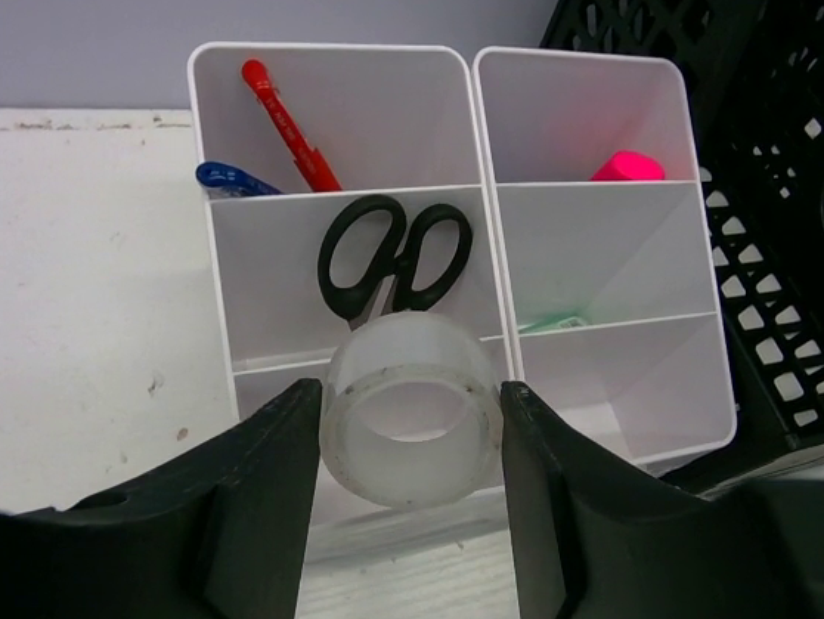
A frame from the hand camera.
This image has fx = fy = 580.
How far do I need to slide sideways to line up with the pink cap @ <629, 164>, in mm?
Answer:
88 mm to the right
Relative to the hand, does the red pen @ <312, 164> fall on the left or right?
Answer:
Left
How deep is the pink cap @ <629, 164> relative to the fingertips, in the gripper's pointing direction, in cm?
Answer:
12.3 cm
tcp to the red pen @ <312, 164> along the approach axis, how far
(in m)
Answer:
0.100 m
